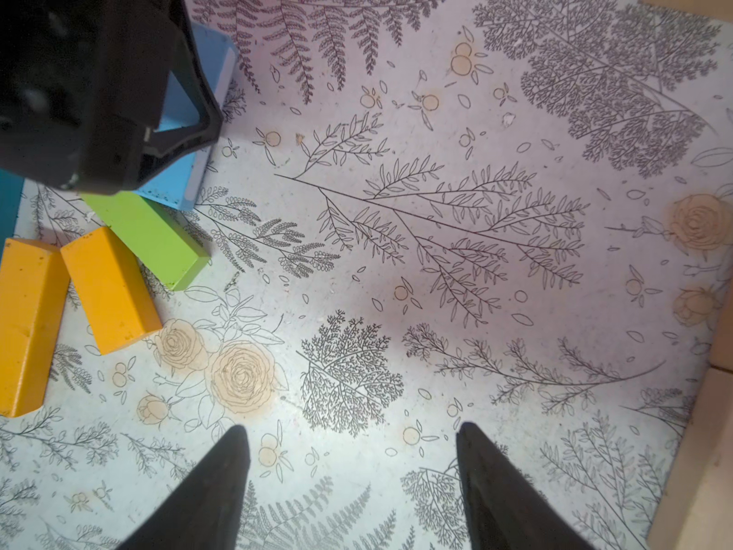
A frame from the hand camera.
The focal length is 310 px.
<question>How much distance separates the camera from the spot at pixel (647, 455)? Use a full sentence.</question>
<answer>The camera sees the spot at pixel (647, 455) at a depth of 16.7cm.</answer>
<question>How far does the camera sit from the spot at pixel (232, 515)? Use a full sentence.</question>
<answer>In this image, the depth of the spot at pixel (232, 515) is roughly 8.4cm.</answer>
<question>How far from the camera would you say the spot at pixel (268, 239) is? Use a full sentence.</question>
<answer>Relative to the camera, the spot at pixel (268, 239) sits at a depth of 17.2cm.</answer>
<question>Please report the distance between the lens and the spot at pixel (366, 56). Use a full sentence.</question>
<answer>From the look of it, the spot at pixel (366, 56) is 16.8cm from the camera.</answer>
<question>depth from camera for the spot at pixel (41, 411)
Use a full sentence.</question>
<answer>The camera sees the spot at pixel (41, 411) at a depth of 17.8cm.</answer>
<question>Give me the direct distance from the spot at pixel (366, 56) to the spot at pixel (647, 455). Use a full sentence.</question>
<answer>The estimated distance from the spot at pixel (647, 455) to the spot at pixel (366, 56) is 24.4cm.</answer>
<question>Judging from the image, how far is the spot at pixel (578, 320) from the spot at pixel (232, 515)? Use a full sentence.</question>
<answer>The vector from the spot at pixel (578, 320) to the spot at pixel (232, 515) has a length of 17.3cm.</answer>
